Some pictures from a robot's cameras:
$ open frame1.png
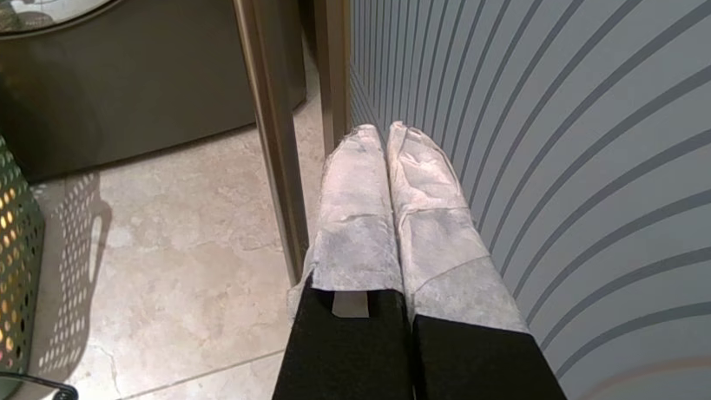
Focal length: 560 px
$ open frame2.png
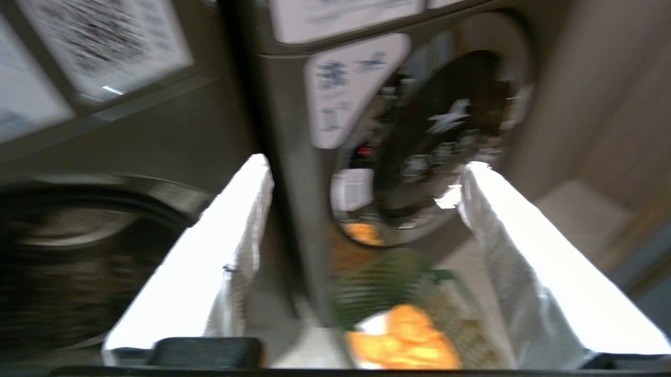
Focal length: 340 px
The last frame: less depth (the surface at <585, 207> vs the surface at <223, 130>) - the surface at <223, 130>
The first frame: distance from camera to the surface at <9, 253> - 692mm
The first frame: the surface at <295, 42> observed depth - 842mm
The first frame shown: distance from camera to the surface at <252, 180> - 891mm
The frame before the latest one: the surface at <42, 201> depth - 863mm
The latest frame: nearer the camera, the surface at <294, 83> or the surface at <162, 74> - the surface at <162, 74>
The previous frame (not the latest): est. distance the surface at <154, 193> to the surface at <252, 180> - 154mm
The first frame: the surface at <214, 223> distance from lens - 846mm
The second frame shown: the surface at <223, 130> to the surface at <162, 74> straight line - 93mm
